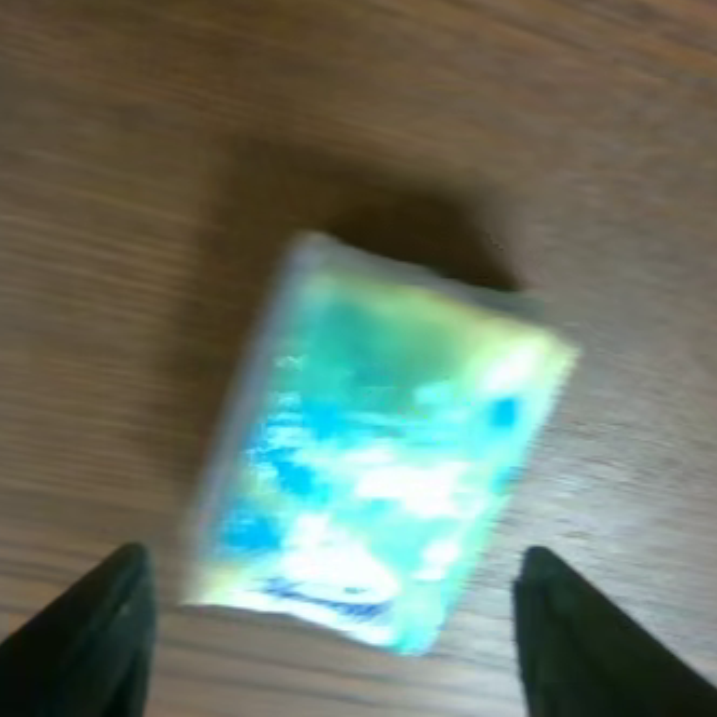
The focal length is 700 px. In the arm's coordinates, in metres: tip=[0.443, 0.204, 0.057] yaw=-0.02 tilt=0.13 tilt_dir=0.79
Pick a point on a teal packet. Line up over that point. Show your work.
Teal packet: at (407, 370)
Spot straight below the gripper: (317, 480)
Error right in the picture: about 0.015 m
Error up in the picture: about 0.020 m
Picture right, in the arm's axes = (cos(yaw), sin(yaw)) = (cos(-0.02), sin(-0.02)) = (1.000, -0.020)
Picture up, in the arm's axes = (-sin(yaw), cos(yaw)) = (0.020, 1.000)
Move = error right * picture right + error up * picture up = 0.015 * (1.000, -0.020) + 0.020 * (0.020, 1.000) = (0.015, 0.020) m
Goal = tip + move = (0.443, 0.204) + (0.015, 0.020) = (0.458, 0.224) m
Length of the move = sqrt(0.015^2 + 0.020^2) = 0.025 m
Lined up before the move (within 0.02 m)? 0.025 >= 0.02, so no
